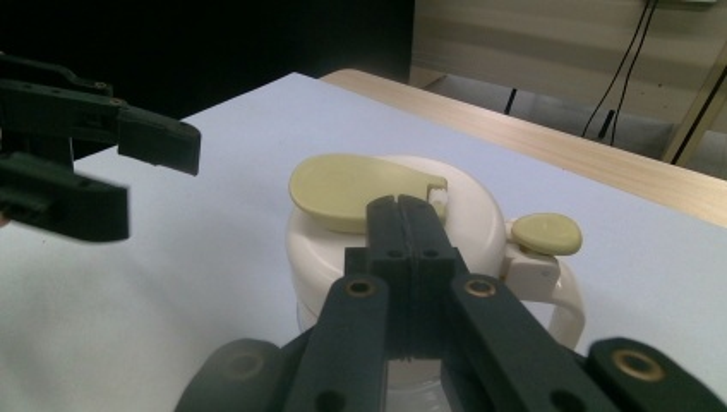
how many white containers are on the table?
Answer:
just one
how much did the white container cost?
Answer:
can't tell its price from a photo.
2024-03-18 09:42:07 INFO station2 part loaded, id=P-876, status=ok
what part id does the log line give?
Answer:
P-876
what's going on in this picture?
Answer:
a dark robot gripper is in front of a white container with yellow-green parts on a white-topped table, with another gripper off to the left.
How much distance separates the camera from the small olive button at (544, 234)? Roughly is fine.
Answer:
Somewhere near 0.12 m.
